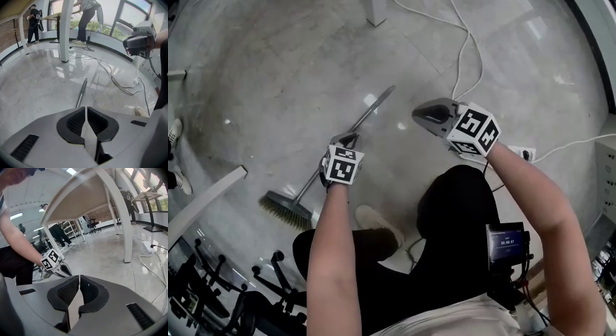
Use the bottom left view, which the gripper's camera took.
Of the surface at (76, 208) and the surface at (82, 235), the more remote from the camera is the surface at (82, 235).
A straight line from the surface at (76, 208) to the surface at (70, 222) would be 3.1 meters long.
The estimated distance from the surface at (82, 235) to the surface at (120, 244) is 1.0 meters.
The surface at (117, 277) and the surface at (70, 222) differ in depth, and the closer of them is the surface at (117, 277).
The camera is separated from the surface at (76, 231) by 3.6 meters.
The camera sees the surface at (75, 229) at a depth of 3.4 meters.
